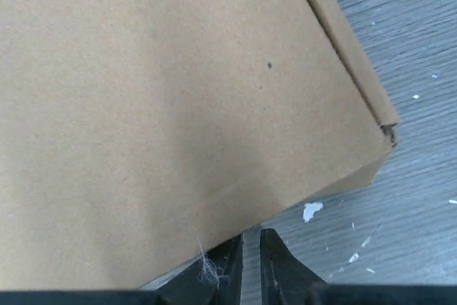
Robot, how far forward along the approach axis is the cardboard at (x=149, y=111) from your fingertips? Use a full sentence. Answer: The forward offset of the cardboard from the gripper's fingertips along the approach axis is 2.6 centimeters.
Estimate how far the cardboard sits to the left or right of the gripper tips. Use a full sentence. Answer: The off-center distance of the cardboard from the gripper centerline is 3.7 centimeters to the left.
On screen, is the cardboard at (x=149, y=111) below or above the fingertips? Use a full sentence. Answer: In the photo, the cardboard at (x=149, y=111) is above the fingertips.
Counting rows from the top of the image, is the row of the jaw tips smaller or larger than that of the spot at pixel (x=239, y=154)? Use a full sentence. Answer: The row number is larger for the jaw tips.
